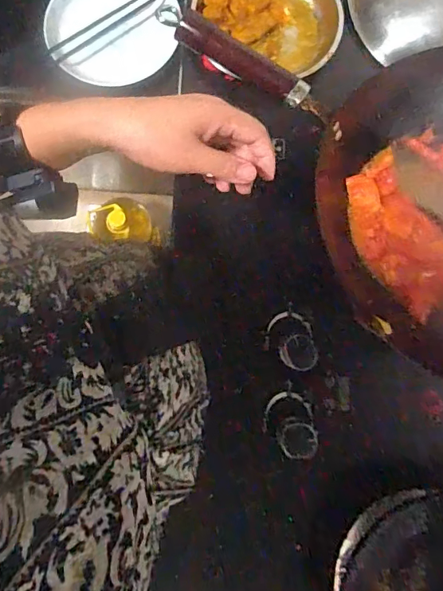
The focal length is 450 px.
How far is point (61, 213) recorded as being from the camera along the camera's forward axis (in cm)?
36.1

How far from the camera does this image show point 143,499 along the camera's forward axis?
0.791 ft

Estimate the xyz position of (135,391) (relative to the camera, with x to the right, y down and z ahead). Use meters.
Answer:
(-0.069, 0.061, 0.347)

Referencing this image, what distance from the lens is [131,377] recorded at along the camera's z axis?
34.6cm

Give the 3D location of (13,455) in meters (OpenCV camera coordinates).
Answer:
(-0.092, 0.063, 0.203)

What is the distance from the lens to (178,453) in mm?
392

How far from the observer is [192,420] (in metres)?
0.417

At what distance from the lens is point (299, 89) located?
43.5 cm

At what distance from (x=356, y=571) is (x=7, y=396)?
1.713 ft

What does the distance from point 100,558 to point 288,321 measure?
1.447 ft

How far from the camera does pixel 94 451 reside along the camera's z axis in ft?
0.744

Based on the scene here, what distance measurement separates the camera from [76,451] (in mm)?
220

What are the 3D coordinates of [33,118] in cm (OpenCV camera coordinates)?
(-14.7, -13.7, 30.6)

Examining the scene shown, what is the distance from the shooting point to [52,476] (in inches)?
8.09

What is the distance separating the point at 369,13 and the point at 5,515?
0.781 meters
